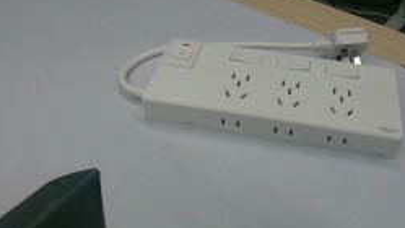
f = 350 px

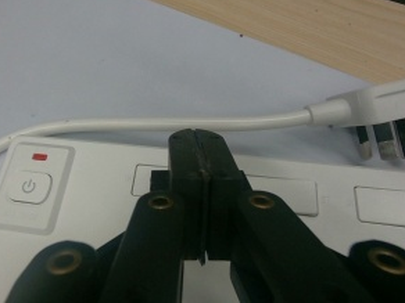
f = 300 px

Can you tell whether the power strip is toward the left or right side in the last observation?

left

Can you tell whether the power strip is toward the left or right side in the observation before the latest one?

right

